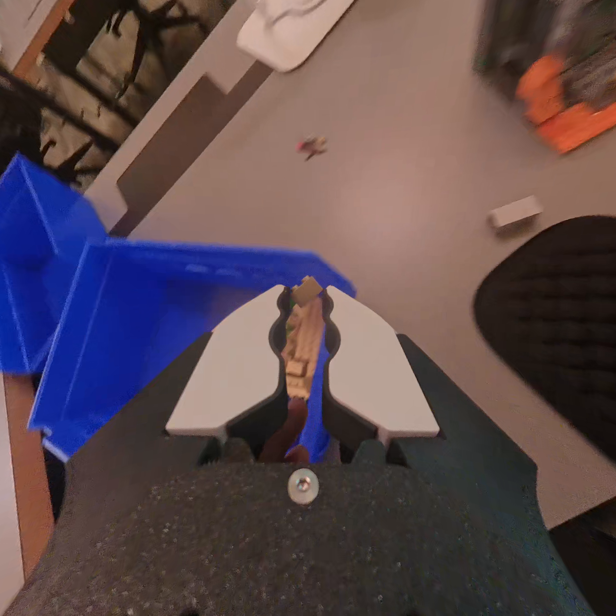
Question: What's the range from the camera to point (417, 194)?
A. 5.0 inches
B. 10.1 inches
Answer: B. 10.1 inches

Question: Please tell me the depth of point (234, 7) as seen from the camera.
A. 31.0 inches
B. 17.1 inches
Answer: B. 17.1 inches

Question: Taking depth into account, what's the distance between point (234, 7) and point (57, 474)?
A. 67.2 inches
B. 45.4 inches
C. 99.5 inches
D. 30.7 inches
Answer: D. 30.7 inches

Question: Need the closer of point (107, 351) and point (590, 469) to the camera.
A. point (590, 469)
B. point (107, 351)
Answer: A. point (590, 469)

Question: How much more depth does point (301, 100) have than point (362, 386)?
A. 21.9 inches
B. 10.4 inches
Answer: B. 10.4 inches

